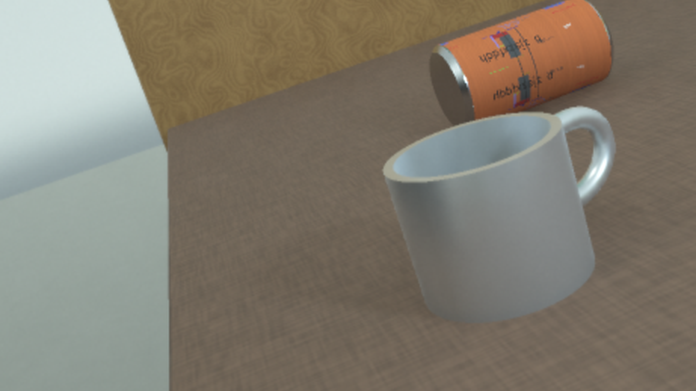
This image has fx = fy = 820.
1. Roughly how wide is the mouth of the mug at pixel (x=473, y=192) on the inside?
~6.7 cm
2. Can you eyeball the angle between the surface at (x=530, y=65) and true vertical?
~6 deg
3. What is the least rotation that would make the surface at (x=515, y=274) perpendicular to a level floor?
~0 deg
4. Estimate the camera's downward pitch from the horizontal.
~17 deg
